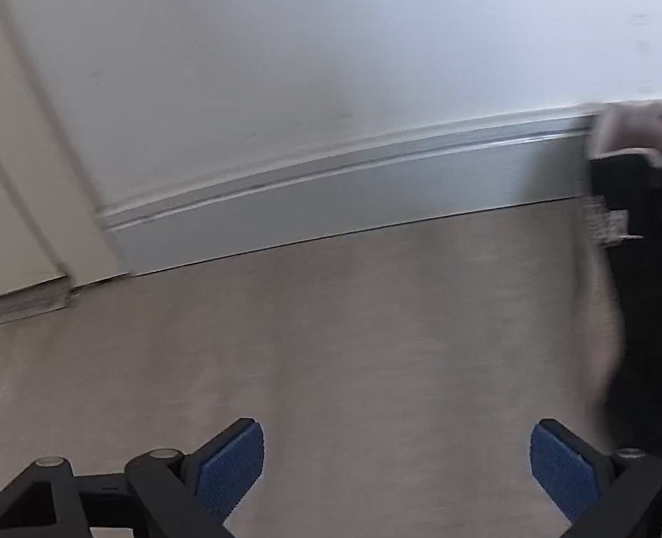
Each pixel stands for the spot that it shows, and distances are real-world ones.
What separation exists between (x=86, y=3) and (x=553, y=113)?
312mm

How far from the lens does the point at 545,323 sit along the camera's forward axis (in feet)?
0.88

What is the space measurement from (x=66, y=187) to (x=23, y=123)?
0.06 metres

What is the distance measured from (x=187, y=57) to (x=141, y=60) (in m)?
0.03

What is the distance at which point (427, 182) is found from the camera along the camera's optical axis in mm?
343

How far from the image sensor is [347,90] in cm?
31.7

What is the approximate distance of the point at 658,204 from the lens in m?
0.20

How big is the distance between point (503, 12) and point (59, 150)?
1.052ft

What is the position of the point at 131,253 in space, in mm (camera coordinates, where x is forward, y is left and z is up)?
(409, 164, 14)

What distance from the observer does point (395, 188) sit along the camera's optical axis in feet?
1.14

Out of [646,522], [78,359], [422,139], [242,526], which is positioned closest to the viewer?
[646,522]

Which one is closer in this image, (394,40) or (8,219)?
(394,40)

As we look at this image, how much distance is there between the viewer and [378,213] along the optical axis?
0.36 metres

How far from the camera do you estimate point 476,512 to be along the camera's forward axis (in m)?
0.20

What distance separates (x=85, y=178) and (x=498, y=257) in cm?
31.1

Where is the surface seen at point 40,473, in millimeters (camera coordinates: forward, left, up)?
(79, 54, -35)

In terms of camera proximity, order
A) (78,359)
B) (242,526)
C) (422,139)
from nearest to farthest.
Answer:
(242,526)
(422,139)
(78,359)

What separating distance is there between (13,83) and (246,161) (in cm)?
19.1

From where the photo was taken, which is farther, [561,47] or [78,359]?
[78,359]

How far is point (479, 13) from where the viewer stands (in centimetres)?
27.4

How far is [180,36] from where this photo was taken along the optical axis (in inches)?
11.82

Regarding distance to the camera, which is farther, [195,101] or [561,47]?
[195,101]

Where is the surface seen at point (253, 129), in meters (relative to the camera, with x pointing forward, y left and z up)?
(0.340, 0.053, 0.093)
